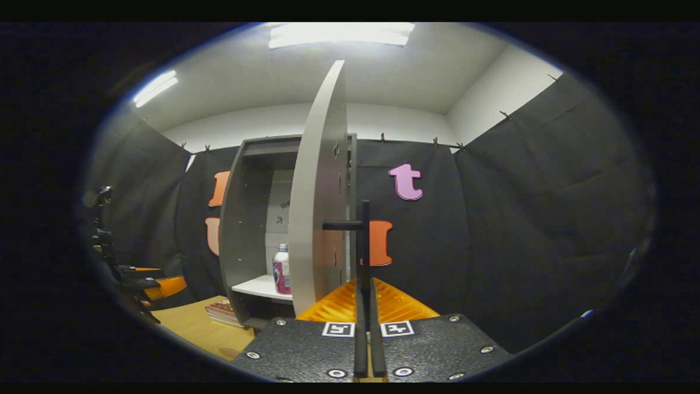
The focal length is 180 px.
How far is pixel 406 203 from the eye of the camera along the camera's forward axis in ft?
3.015

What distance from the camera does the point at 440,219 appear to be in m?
0.885

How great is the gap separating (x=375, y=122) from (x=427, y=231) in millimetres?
1277

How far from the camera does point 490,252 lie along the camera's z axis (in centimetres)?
66.2

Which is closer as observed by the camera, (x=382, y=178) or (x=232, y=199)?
(x=232, y=199)

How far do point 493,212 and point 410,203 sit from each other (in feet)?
1.600

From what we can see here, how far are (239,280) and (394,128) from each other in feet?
5.745

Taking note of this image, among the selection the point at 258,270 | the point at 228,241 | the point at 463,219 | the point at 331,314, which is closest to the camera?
the point at 331,314

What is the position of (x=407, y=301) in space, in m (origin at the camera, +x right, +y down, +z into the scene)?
(0.035, 0.073, 0.088)

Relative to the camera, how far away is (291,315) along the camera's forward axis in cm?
55.0

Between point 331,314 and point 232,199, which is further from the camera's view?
point 232,199

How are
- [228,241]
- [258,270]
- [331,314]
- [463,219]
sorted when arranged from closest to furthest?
[331,314]
[228,241]
[258,270]
[463,219]

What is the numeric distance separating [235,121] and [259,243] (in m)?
1.754

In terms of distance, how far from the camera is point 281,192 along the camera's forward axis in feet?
2.677

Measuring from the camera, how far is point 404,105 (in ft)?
5.669

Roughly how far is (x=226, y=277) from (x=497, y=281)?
1.173 m

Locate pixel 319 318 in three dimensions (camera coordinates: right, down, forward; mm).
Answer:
(-18, 72, 72)

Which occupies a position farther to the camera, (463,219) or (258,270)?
(463,219)

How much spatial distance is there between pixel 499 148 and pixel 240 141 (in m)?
2.055

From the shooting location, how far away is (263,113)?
1.524 meters

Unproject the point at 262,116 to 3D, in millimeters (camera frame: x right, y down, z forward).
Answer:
(-931, -999, 1508)

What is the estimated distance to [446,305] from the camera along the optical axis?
0.720 m

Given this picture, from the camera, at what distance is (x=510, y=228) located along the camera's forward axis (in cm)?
56.6
